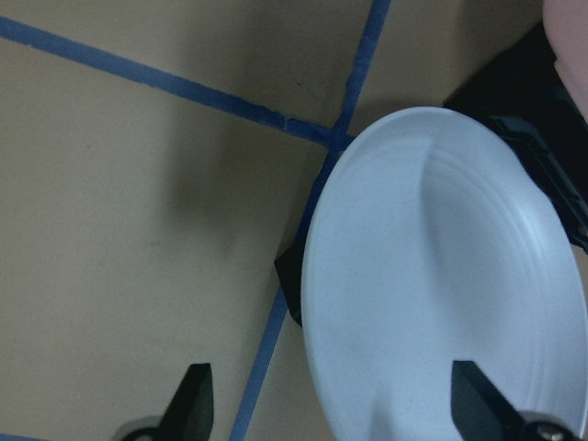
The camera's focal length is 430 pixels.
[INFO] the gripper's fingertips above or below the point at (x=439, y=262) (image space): below
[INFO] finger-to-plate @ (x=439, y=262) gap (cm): 11.5
